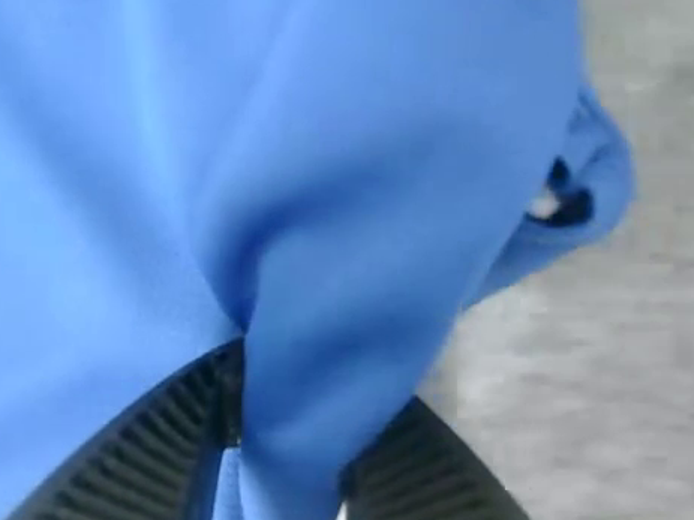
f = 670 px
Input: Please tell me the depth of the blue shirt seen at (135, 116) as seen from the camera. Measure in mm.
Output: roughly 127 mm
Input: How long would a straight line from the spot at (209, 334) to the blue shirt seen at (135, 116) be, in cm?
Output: roughly 4.5 cm
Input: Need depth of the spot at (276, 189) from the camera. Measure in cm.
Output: roughly 12.4 cm
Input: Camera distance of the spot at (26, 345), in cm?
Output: roughly 14.3 cm
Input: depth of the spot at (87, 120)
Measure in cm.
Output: roughly 12.9 cm
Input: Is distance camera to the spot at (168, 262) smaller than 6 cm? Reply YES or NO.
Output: NO
